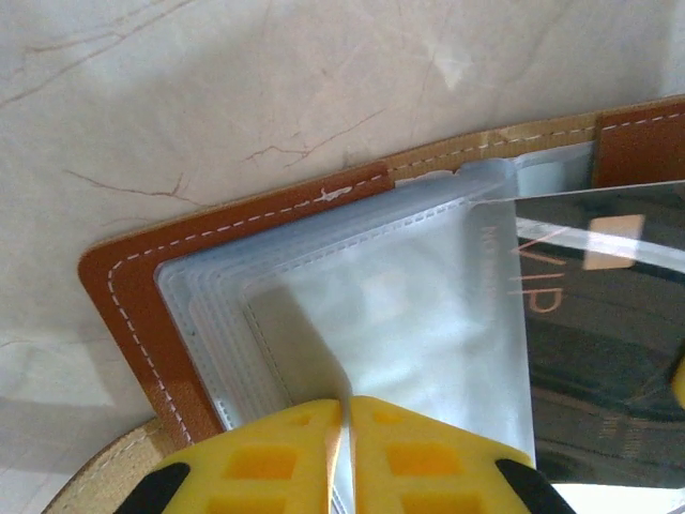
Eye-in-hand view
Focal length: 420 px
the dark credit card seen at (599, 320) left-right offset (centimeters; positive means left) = -5.2
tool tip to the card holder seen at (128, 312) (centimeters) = 4.9
